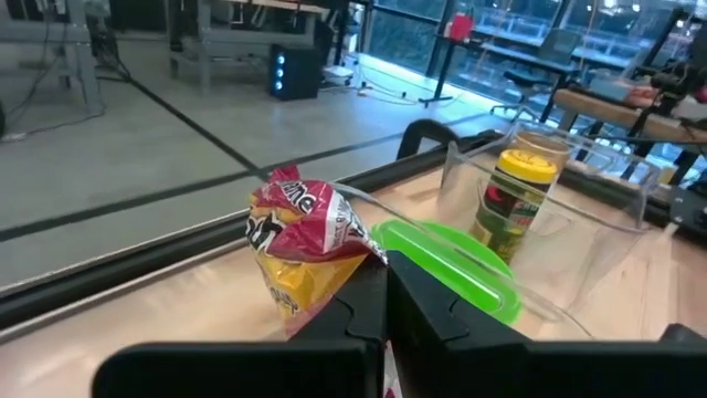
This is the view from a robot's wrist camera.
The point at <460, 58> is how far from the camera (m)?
Around 4.43 metres
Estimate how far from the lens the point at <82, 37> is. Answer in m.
Around 2.32 metres
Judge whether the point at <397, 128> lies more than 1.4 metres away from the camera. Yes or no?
Yes
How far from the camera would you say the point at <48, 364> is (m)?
Around 0.20 metres
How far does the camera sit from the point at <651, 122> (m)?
Around 1.49 metres
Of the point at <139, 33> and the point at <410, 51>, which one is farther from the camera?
The point at <410, 51>
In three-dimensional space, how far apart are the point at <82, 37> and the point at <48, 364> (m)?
Around 2.92 metres
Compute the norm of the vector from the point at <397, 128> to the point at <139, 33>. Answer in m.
Around 3.03 metres
